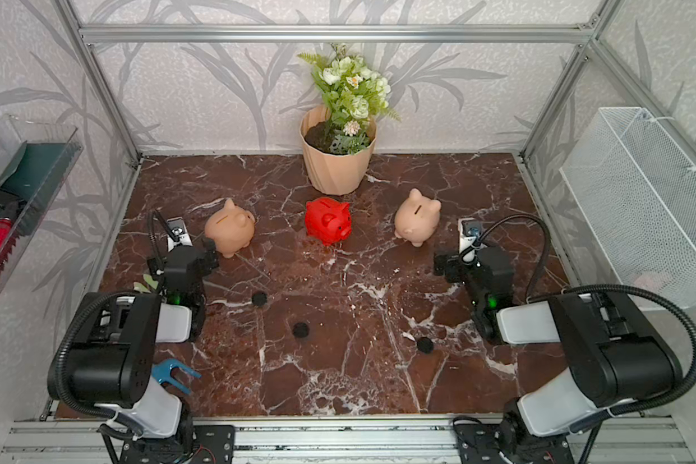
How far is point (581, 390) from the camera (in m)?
0.491
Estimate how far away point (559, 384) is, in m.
0.563
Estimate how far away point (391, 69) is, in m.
1.062
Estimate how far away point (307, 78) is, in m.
1.082
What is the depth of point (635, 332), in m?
0.486
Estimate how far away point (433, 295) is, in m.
0.945
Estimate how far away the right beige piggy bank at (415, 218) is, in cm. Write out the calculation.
Endpoints: (403, 238), (427, 197)
True size ~ 11.4 cm
Size in the image = sqrt((427 - 403)**2 + (238 - 197)**2) = 48 px
Focal length ~ 410 px
Distance from the camera = focal length * true size / size in the image = 410 * 11.4 / 48 = 97.4 cm
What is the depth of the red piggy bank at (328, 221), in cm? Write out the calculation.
Endpoints: (304, 221), (351, 221)
True size ~ 11.1 cm
Size in the image = 351 - 304 = 47 px
Distance from the camera = focal length * true size / size in the image = 410 * 11.1 / 47 = 96.8 cm
